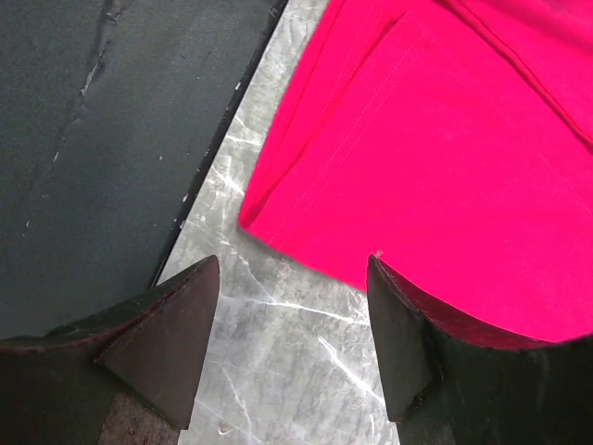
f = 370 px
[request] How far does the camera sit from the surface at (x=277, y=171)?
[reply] The surface at (x=277, y=171) sits about 20.0 cm away.
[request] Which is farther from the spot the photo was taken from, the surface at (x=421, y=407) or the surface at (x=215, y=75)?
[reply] The surface at (x=215, y=75) is further away.
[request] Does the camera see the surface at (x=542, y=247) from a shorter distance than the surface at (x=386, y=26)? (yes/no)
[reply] No
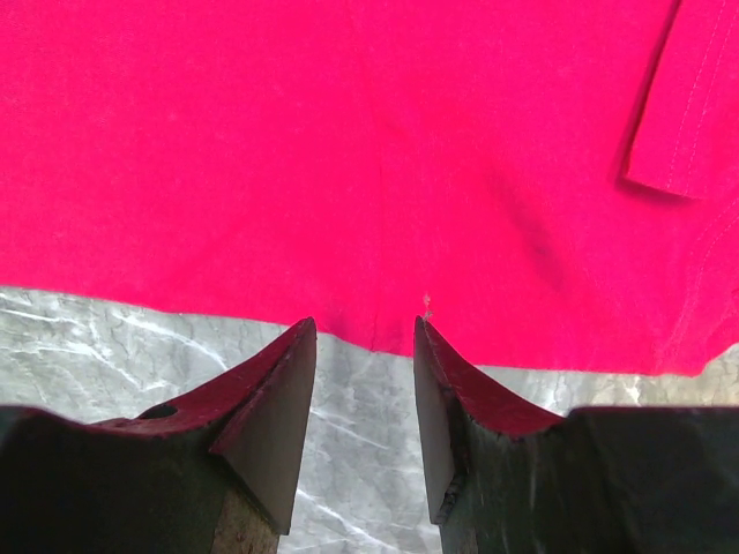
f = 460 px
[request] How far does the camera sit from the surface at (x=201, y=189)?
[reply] The surface at (x=201, y=189) sits about 16.6 cm away.
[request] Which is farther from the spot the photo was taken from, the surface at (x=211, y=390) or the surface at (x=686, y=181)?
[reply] The surface at (x=686, y=181) is further away.
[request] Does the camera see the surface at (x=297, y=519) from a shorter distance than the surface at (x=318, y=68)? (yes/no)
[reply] No
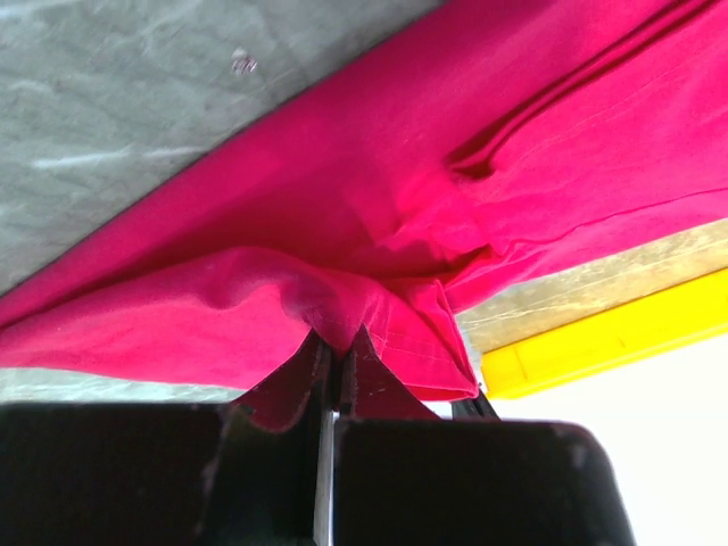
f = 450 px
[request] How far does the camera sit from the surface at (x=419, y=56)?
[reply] The surface at (x=419, y=56) sits about 11.6 cm away.
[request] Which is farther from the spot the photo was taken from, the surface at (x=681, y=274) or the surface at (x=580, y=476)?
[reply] The surface at (x=681, y=274) is further away.
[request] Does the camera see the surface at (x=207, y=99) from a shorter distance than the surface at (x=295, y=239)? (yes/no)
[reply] Yes
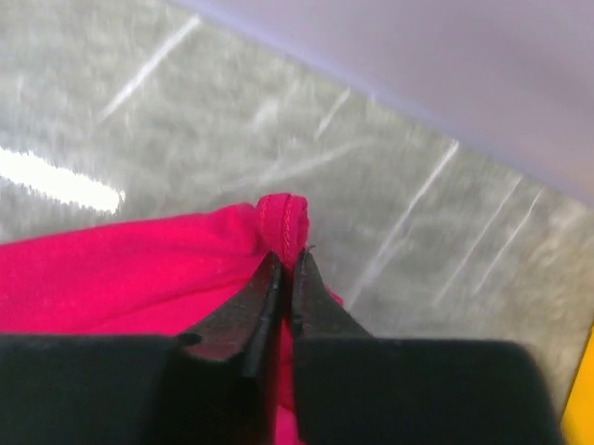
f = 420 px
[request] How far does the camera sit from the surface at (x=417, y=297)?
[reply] The surface at (x=417, y=297) sits about 22.7 cm away.
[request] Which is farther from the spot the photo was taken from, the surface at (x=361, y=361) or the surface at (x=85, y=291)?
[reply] The surface at (x=85, y=291) is further away.
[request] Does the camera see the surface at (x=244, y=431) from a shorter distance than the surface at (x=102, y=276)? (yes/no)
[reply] Yes
